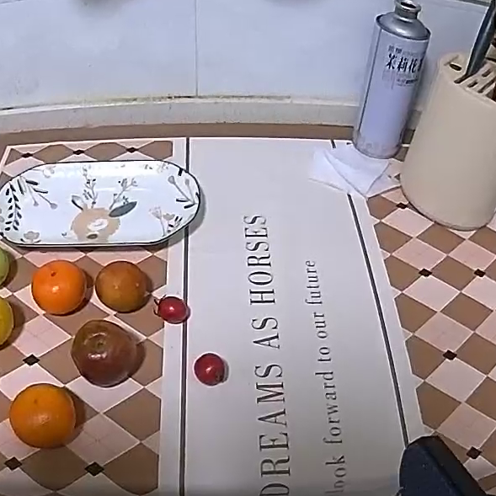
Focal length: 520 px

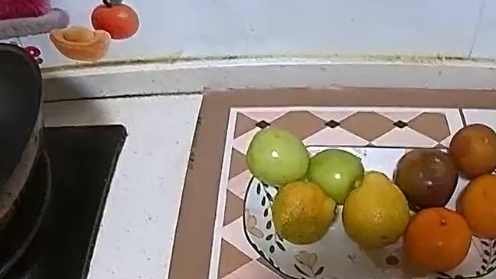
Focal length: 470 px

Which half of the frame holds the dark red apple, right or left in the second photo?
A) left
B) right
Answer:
B)
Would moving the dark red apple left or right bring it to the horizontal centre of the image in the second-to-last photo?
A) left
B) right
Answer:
B)
